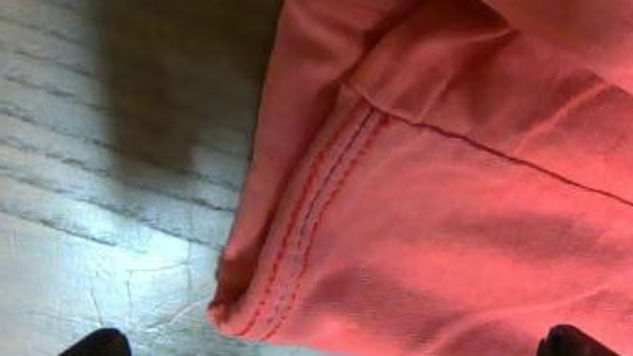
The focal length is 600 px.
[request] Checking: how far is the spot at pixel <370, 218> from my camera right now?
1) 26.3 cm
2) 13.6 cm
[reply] 2) 13.6 cm
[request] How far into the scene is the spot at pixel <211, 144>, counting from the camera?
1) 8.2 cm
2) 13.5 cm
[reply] 2) 13.5 cm
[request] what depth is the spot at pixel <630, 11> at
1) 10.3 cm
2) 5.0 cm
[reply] 1) 10.3 cm
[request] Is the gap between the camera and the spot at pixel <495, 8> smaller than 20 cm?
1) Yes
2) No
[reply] 1) Yes
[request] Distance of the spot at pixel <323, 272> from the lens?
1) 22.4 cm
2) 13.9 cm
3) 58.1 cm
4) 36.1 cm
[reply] 2) 13.9 cm
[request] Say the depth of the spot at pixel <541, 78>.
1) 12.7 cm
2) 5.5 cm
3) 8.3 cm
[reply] 1) 12.7 cm
